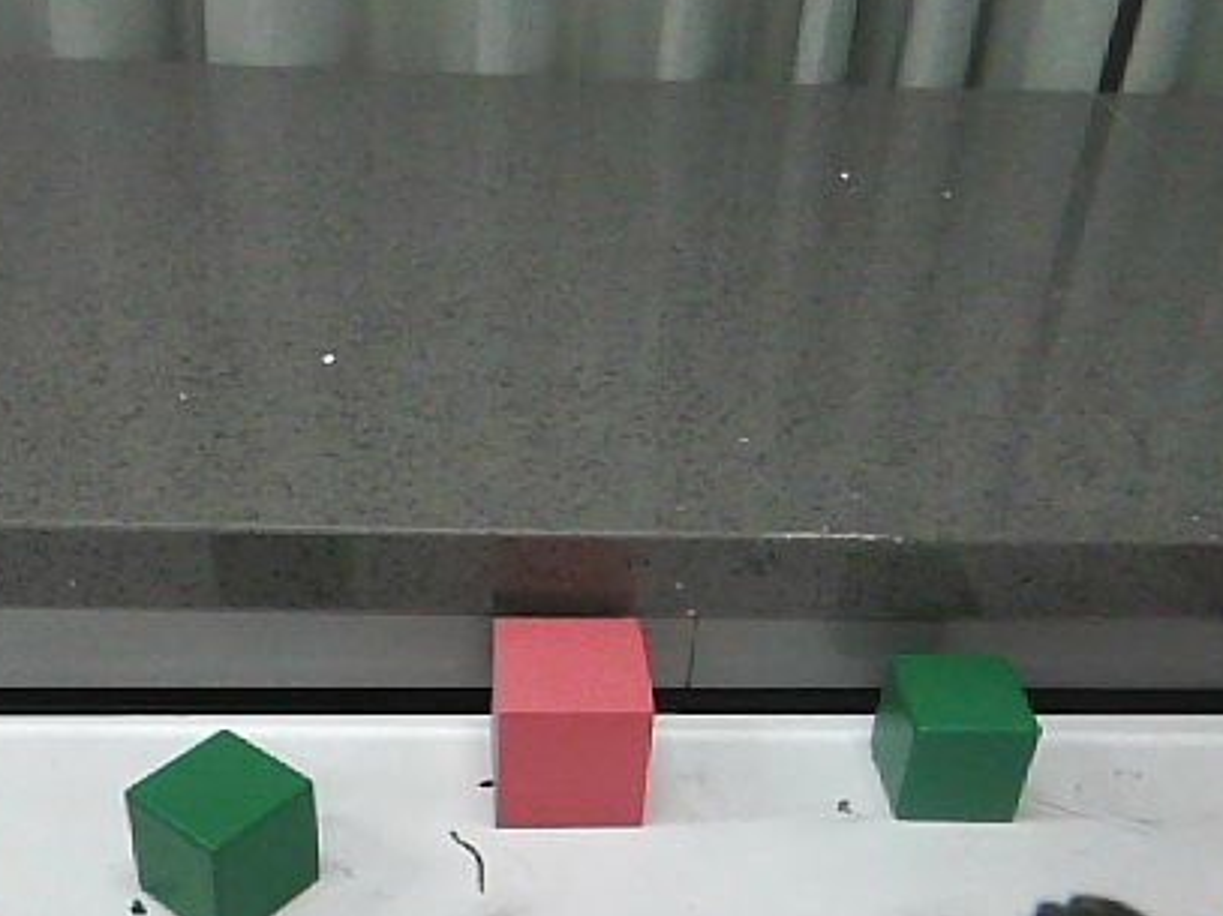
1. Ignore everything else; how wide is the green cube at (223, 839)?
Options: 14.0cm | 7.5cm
7.5cm
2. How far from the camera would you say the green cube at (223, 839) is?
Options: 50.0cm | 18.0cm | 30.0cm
50.0cm
